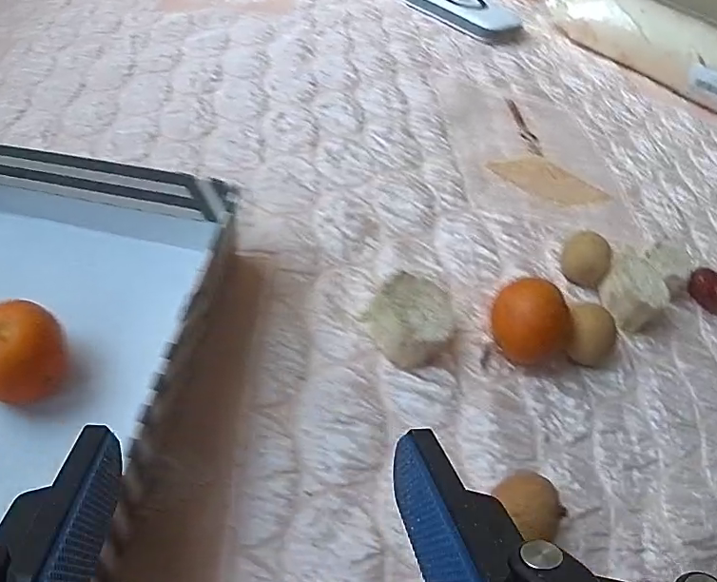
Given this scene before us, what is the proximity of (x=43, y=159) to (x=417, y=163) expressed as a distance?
0.179m

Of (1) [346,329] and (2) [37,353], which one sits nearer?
(2) [37,353]

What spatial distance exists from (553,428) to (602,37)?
0.371 meters

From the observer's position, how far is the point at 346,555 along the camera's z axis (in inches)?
6.28

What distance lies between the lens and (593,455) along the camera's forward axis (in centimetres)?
19.9

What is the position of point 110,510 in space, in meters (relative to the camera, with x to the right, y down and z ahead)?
(-0.046, 0.042, 0.099)

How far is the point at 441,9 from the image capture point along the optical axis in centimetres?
42.2

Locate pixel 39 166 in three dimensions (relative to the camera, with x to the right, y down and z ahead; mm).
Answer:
(-123, -50, 202)

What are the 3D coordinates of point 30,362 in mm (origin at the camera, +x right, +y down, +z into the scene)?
(-97, 22, 155)

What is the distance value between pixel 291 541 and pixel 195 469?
1.46 inches

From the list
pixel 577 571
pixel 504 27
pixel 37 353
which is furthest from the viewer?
pixel 504 27

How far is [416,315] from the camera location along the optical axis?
0.669 ft

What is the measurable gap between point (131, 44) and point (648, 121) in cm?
37.3

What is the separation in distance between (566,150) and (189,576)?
305 mm

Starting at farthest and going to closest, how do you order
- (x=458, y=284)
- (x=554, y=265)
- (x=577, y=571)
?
1. (x=554, y=265)
2. (x=458, y=284)
3. (x=577, y=571)

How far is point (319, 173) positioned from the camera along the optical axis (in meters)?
0.271

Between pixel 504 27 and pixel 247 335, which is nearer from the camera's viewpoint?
pixel 247 335

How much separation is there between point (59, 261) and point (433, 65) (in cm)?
27.8

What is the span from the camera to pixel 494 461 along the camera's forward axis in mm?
190

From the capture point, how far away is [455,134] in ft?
1.046

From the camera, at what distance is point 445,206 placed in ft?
0.902

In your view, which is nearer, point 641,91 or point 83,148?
point 83,148

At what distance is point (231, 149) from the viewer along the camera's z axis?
0.273 meters
